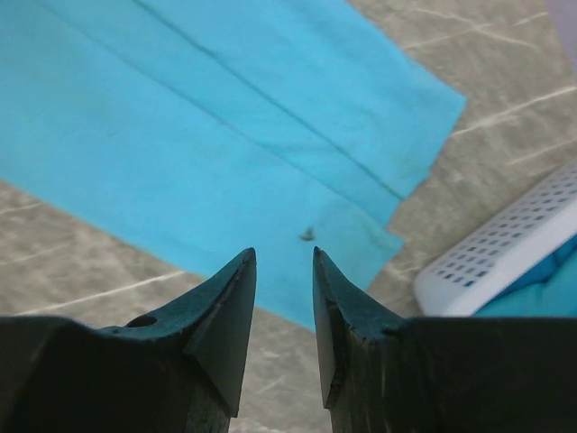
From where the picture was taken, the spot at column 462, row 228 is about 30.8 cm away.
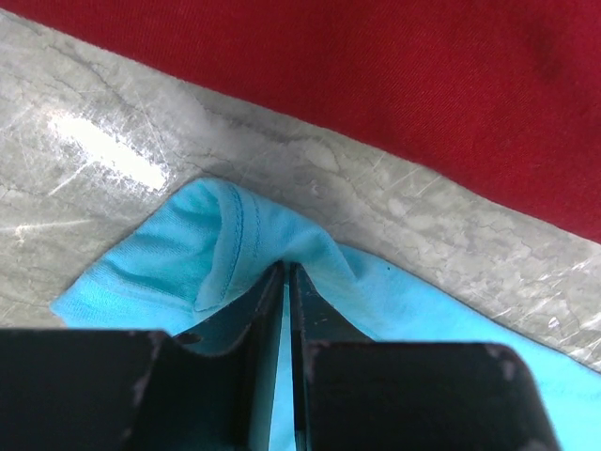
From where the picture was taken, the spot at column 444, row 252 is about 16.5 cm away.
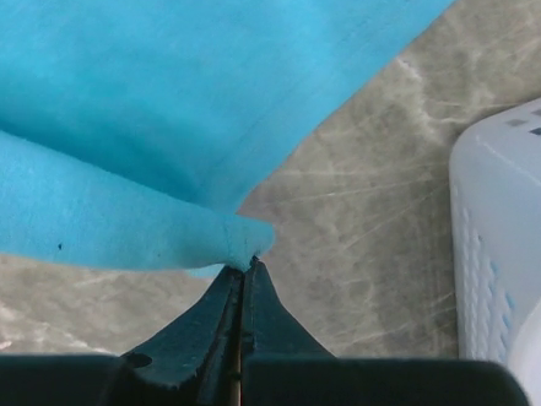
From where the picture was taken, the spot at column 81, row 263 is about 16.0 cm away.
